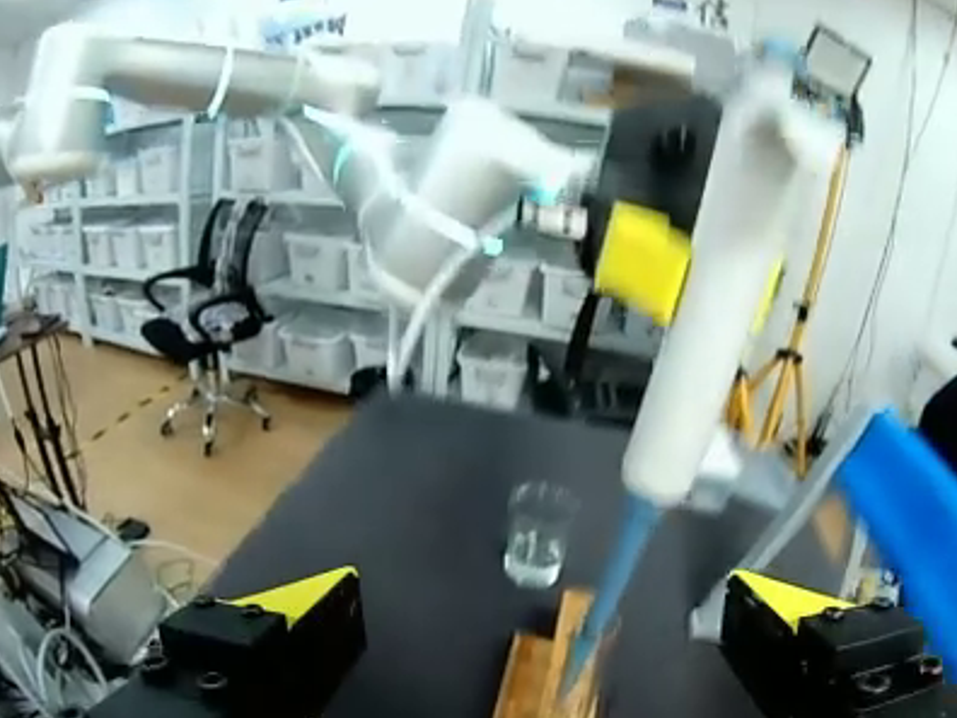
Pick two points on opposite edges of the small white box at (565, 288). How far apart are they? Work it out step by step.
Actual size ≈ 22.9 cm
Opposite edges: (565, 267), (565, 327)
Apparent size = 327 - 267 = 60 px
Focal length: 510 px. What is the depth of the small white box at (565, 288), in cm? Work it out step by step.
Depth = focal length · actual size / apparent size = 510 · 22.9 / 60 = 194.7 cm
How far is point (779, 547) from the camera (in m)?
0.400
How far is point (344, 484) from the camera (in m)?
0.584
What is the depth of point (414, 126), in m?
2.048
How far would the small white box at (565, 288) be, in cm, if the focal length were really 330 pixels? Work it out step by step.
Depth = focal length · actual size / apparent size = 330 · 22.9 / 60 = 125.9 cm
